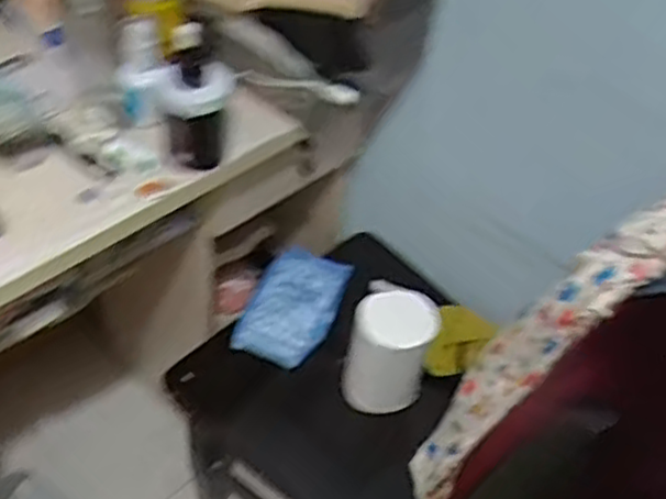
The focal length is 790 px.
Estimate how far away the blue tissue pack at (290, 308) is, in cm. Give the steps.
Edges: (309, 252), (269, 361)
Real size ≈ 16.5 cm
Size in the image = √((309 - 269)² + (361 - 252)²) = 116 px
Depth = focal length · real size / size in the image = 790 · 16.5 / 116 = 112.4 cm
